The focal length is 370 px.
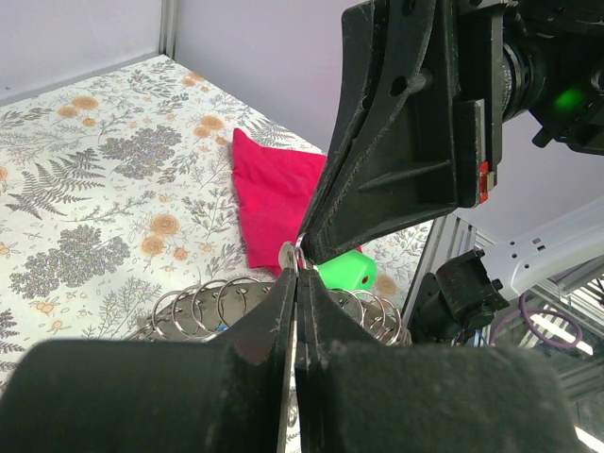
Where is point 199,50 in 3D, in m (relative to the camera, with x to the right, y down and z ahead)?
(-0.241, -0.417, 0.839)

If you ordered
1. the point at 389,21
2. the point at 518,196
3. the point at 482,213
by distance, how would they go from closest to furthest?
the point at 389,21 → the point at 518,196 → the point at 482,213

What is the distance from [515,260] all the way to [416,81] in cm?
37.6

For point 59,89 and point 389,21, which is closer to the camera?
point 389,21

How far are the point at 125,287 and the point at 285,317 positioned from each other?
0.42 m

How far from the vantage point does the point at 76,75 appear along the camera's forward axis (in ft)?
2.26

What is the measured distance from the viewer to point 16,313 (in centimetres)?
39.4

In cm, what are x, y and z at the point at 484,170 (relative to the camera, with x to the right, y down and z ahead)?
(8.5, -2.9, 17.2)

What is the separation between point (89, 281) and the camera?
1.451 ft

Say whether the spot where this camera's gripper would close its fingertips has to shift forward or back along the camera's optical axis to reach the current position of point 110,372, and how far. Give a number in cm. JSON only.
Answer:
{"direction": "back", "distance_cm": 11.8}

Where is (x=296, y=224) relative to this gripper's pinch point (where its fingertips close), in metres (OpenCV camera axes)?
(-0.008, -0.030, 0.436)

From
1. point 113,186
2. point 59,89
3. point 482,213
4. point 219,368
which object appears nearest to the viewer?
point 219,368

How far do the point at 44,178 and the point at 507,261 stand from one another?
63.3cm

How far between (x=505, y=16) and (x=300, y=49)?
0.61 metres

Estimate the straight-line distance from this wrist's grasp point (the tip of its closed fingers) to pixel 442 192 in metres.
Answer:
0.09

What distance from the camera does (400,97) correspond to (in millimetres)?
151

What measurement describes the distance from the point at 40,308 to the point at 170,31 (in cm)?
68.7

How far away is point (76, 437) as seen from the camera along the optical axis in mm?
28

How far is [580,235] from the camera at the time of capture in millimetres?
414

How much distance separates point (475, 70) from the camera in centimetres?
16.3

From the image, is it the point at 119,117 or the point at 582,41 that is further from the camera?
the point at 119,117

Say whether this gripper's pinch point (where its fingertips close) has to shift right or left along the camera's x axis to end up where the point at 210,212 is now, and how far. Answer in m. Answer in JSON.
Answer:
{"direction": "left", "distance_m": 0.143}

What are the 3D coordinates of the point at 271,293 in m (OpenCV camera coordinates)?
(-0.010, 0.019, 0.112)

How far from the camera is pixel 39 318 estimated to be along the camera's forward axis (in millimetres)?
399

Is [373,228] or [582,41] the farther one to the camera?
[582,41]

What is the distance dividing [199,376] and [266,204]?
22.64 inches

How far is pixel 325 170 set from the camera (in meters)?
0.17
